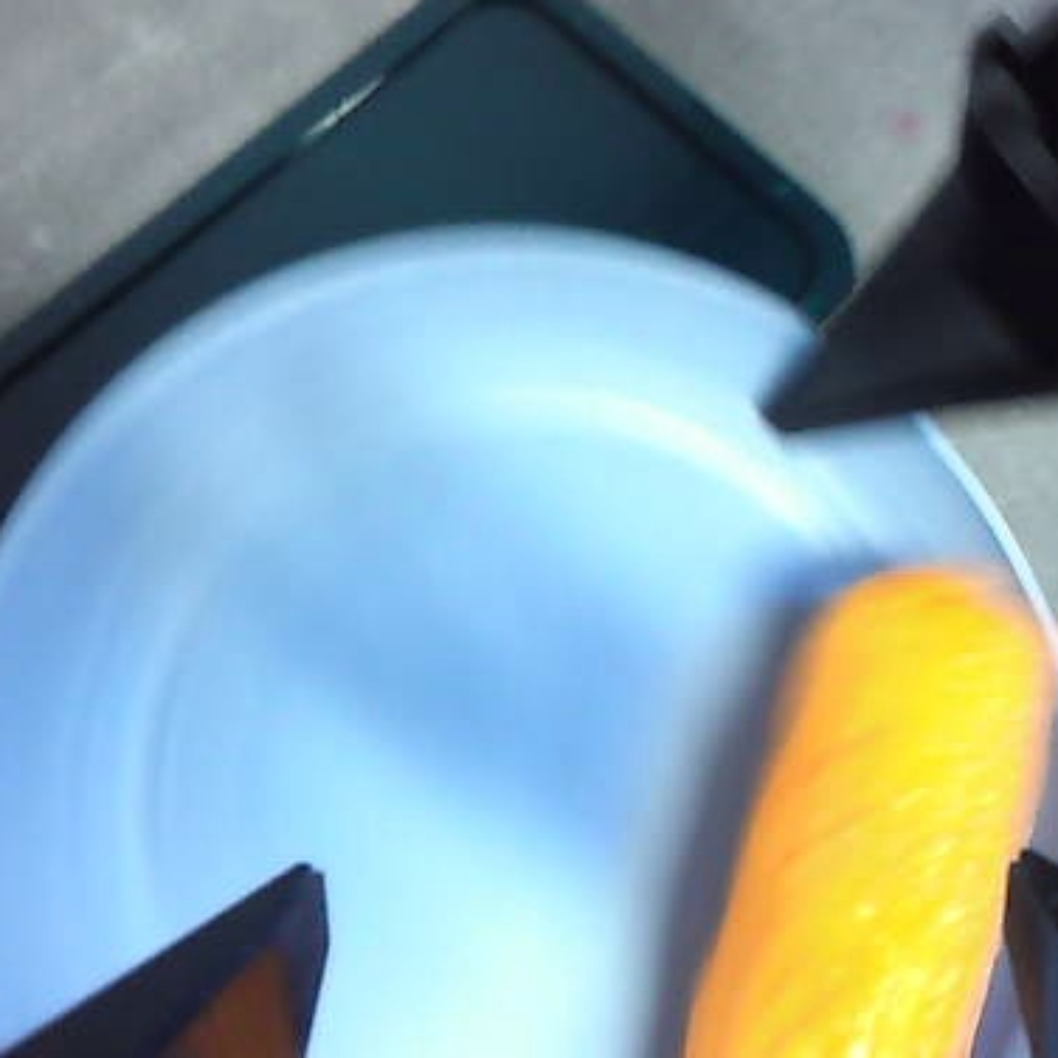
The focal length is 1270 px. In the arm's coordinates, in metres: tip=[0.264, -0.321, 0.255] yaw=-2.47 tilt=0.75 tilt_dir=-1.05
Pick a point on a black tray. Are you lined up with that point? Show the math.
Black tray: at (502, 105)
Spot straight below the gripper: (588, 995)
Error right in the picture: about -0.028 m
Error up in the picture: about 0.280 m
Picture right, in the arm's axes = (cos(yaw), sin(yaw)) = (cos(-2.47), sin(-2.47)) = (-0.783, -0.622)
Picture up, in the arm's axes = (-sin(yaw), cos(yaw)) = (0.622, -0.783)
Move = error right * picture right + error up * picture up = -0.028 * (-0.783, -0.622) + 0.280 * (0.622, -0.783) = (0.196, -0.202) m
New position = tip + move = (0.264, -0.321) + (0.196, -0.202) = (0.460, -0.523) m
Distance to move = sqrt(0.196^2 + (-0.202)^2) = 0.281 m
Lined up (within 0.02 m)? 0.281 >= 0.02, so no
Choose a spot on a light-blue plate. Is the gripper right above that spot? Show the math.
Light-blue plate: at (409, 586)
Spot straight below the gripper: (588, 995)
Error right in the picture: about -0.037 m
Error up in the picture: about 0.075 m
Picture right, in the arm's axes = (cos(yaw), sin(yaw)) = (cos(-2.47), sin(-2.47)) = (-0.783, -0.622)
Picture up, in the arm's axes = (-sin(yaw), cos(yaw)) = (0.622, -0.783)
Move = error right * picture right + error up * picture up = -0.037 * (-0.783, -0.622) + 0.075 * (0.622, -0.783) = (0.076, -0.036) m
New position = tip + move = (0.264, -0.321) + (0.076, -0.036) = (0.340, -0.357) m
Distance to move = sqrt(0.076^2 + (-0.036)^2) = 0.084 m
Lined up (within 0.02 m)? 0.084 >= 0.02, so no
